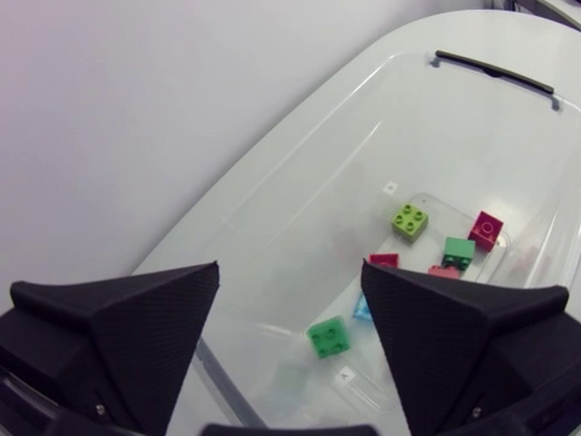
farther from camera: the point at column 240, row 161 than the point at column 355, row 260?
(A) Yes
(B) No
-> A
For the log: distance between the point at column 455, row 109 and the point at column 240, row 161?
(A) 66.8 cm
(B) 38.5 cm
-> B
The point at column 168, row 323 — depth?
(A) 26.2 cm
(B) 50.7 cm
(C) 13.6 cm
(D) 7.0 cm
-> D
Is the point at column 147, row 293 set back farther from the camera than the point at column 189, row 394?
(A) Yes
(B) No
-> B
